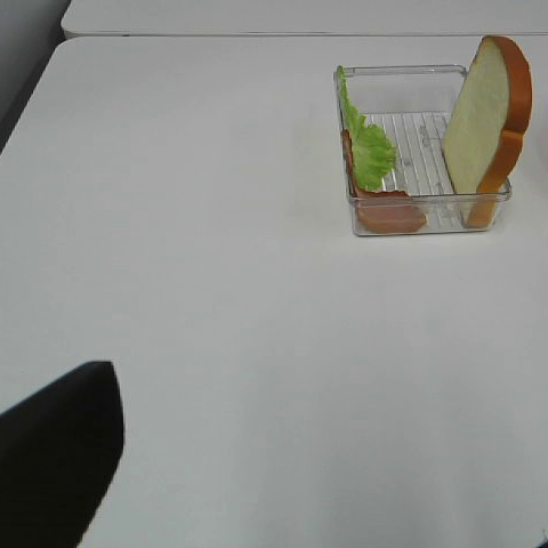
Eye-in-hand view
> The lettuce near (373, 151) gets reached by a sideways scan starting at the image centre if the scan goes which way, left or right?
1: right 2: left
1: right
> To check whether a tray fits between them, you run a ruler from the lettuce near (373, 151) toward the bread near (490, 119). Which way in the picture does it point, left or right?
1: right 2: left
1: right
